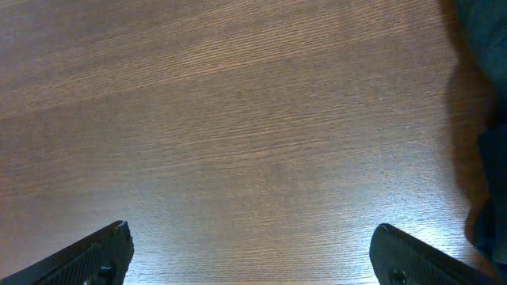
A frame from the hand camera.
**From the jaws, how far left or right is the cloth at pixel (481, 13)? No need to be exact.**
right by 196 millimeters

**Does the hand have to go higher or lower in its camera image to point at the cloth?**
up

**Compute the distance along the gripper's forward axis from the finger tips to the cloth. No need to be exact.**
approximately 175 millimeters

